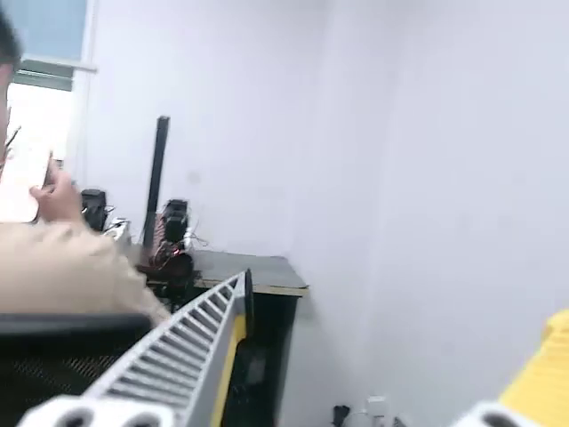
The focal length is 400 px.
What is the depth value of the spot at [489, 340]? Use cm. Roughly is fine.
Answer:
The spot at [489, 340] lies at roughly 93 centimeters from the camera.
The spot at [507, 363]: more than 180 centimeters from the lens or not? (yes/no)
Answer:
no
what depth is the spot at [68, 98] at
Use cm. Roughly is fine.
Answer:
The spot at [68, 98] is at a depth of 174 centimeters.
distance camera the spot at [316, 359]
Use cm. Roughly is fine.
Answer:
Relative to the camera, the spot at [316, 359] sits at a depth of 154 centimeters.
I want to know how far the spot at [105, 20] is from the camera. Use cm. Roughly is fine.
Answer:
In this image, the depth of the spot at [105, 20] is roughly 171 centimeters.
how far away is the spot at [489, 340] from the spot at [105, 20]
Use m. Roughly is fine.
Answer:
In the real scene, the spot at [105, 20] and the spot at [489, 340] are separated by 1.80 meters, point to point.
